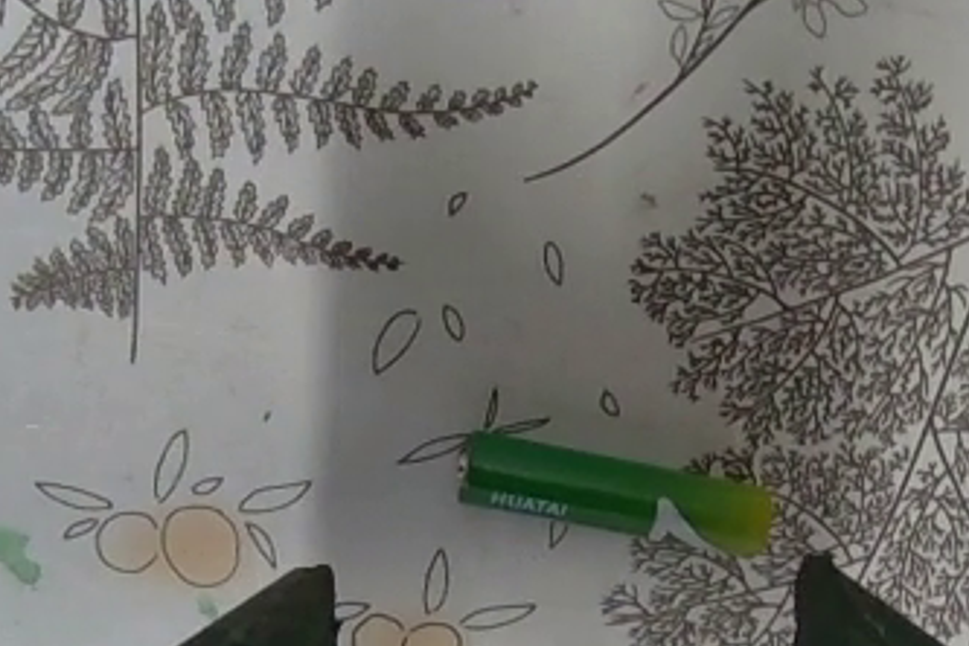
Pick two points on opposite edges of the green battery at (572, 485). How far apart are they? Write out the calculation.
Actual span: about 4.3 cm
Endpoints: (462, 464), (771, 523)
Span in the image = sqrt((771 - 462)^2 + (523 - 464)^2) = 315 px
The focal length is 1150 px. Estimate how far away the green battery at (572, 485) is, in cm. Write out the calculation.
Depth = focal length * actual span / span in the image = 1150 * 4.3 / 315 = 15.7 cm
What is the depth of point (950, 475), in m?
0.168
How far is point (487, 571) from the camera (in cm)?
16.7
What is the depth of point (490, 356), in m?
0.155
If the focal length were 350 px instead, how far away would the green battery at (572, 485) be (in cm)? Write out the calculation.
Depth = focal length * actual span / span in the image = 350 * 4.3 / 315 = 4.8 cm
